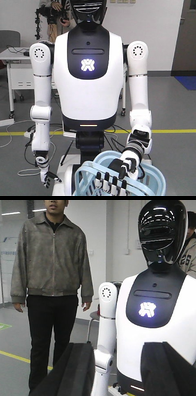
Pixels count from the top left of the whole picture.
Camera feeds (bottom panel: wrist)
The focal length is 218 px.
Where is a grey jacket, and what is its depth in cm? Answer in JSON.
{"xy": [52, 266], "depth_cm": 170.2}
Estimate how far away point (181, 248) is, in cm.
71.2
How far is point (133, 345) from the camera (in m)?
0.72
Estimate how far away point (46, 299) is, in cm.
178.2
